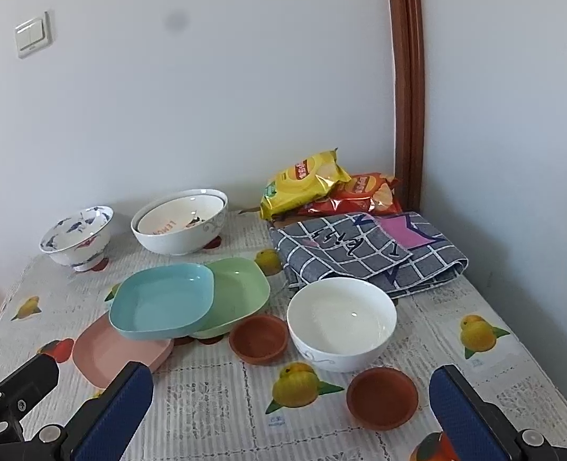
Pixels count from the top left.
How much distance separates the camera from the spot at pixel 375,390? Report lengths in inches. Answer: 11.4
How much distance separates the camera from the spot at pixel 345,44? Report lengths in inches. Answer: 25.0
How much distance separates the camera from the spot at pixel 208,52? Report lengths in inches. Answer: 23.3
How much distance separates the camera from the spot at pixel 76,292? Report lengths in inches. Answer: 20.4
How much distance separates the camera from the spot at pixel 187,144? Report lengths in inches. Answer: 26.4
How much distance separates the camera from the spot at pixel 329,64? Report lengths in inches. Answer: 25.6
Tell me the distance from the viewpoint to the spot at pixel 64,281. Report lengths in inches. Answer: 21.8
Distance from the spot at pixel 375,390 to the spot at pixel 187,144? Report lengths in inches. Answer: 23.5
